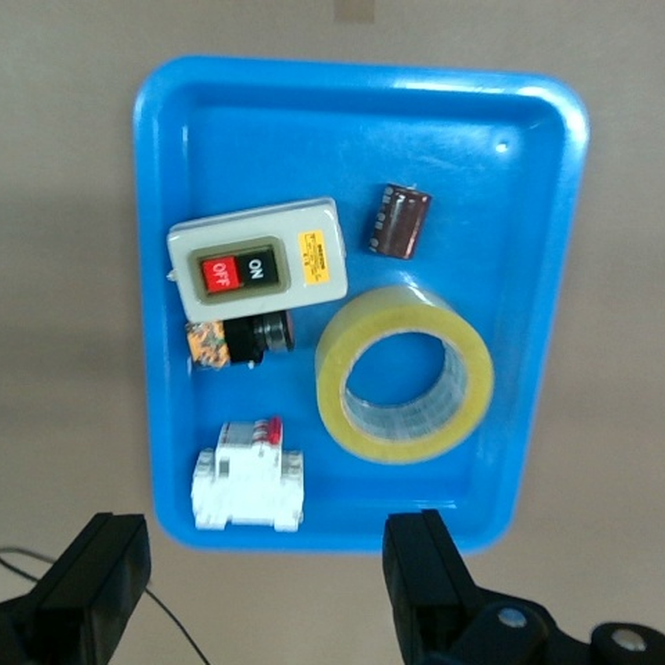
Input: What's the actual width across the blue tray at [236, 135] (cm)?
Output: Approximately 26.3 cm.
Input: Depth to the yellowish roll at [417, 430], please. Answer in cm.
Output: It's roughly 36.3 cm from the lens.
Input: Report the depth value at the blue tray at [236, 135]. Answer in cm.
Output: It's about 33.3 cm away.
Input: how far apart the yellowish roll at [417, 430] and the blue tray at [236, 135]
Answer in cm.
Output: 22.5 cm
